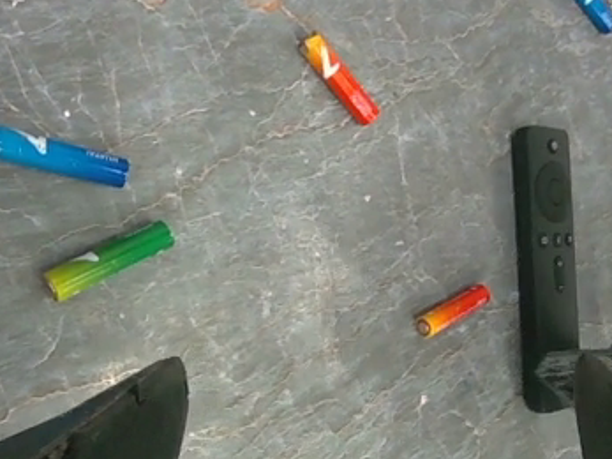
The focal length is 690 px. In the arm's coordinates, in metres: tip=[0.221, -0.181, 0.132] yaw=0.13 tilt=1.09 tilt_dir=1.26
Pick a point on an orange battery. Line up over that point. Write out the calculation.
Orange battery: at (320, 55)
Going straight down, the gripper lands at: (160, 361)
Gap right in the picture ≈ 0.059 m
Gap up in the picture ≈ 0.121 m
Picture right, in the arm's axes = (cos(yaw), sin(yaw)) = (cos(0.13), sin(0.13)) = (0.992, 0.130)
Picture up, in the arm's axes = (-sin(yaw), cos(yaw)) = (-0.130, 0.992)
Move = gap right × picture right + gap up × picture up = 0.059 × (0.992, 0.130) + 0.121 × (-0.130, 0.992) = (0.043, 0.128) m
New position = tip + move = (0.221, -0.181) + (0.043, 0.128) = (0.264, -0.053) m
Distance to move = √(0.043² + 0.128²) = 0.135 m
Lined up to begin with (within 0.02 m)? 0.135 ≥ 0.02, so no
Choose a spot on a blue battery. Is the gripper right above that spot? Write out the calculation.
Blue battery: at (2, 143)
Going straight down, the gripper lands at: (160, 361)
Gap right in the picture ≈ -0.054 m
Gap up in the picture ≈ 0.068 m
Picture right, in the arm's axes = (cos(yaw), sin(yaw)) = (cos(0.13), sin(0.13)) = (0.992, 0.130)
Picture up, in the arm's axes = (-sin(yaw), cos(yaw)) = (-0.130, 0.992)
Move = gap right × picture right + gap up × picture up = -0.054 × (0.992, 0.130) + 0.068 × (-0.130, 0.992) = (-0.062, 0.060) m
New position = tip + move = (0.221, -0.181) + (-0.062, 0.060) = (0.159, -0.121) m
Distance to move = √((-0.062)² + 0.060²) = 0.086 m
Lined up (within 0.02 m)? 0.086 ≥ 0.02, so no
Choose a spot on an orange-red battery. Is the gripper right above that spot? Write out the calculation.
Orange-red battery: at (461, 304)
Going straight down, the gripper lands at: (160, 361)
Gap right in the picture ≈ 0.140 m
Gap up in the picture ≈ 0.022 m
Picture right, in the arm's axes = (cos(yaw), sin(yaw)) = (cos(0.13), sin(0.13)) = (0.992, 0.130)
Picture up, in the arm's axes = (-sin(yaw), cos(yaw)) = (-0.130, 0.992)
Move = gap right × picture right + gap up × picture up = 0.140 × (0.992, 0.130) + 0.022 × (-0.130, 0.992) = (0.136, 0.040) m
New position = tip + move = (0.221, -0.181) + (0.136, 0.040) = (0.357, -0.141) m
Distance to move = √(0.136² + 0.040²) = 0.142 m
Lined up (within 0.02 m)? 0.142 ≥ 0.02, so no
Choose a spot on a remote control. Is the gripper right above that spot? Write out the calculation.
Remote control: at (540, 149)
Going straight down, the gripper lands at: (160, 361)
Gap right in the picture ≈ 0.194 m
Gap up in the picture ≈ 0.104 m
Picture right, in the arm's axes = (cos(yaw), sin(yaw)) = (cos(0.13), sin(0.13)) = (0.992, 0.130)
Picture up, in the arm's axes = (-sin(yaw), cos(yaw)) = (-0.130, 0.992)
Move = gap right × picture right + gap up × picture up = 0.194 × (0.992, 0.130) + 0.104 × (-0.130, 0.992) = (0.179, 0.128) m
New position = tip + move = (0.221, -0.181) + (0.179, 0.128) = (0.400, -0.053) m
Distance to move = √(0.179² + 0.128²) = 0.220 m
Lined up (within 0.02 m)? 0.220 ≥ 0.02, so no
